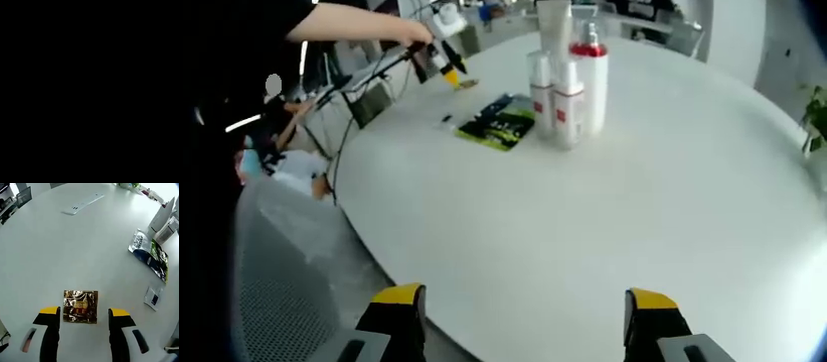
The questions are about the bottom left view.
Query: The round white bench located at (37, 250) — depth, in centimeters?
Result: The round white bench located at (37, 250) sits about 17 cm away.
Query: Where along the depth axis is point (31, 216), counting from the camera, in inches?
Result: That's 9 in.
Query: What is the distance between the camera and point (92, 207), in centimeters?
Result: Roughly 22 cm.
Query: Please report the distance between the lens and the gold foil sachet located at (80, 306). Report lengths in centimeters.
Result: That's 14 cm.
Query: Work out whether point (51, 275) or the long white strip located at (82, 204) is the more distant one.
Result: That's the long white strip located at (82, 204).
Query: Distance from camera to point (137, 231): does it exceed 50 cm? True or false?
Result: false
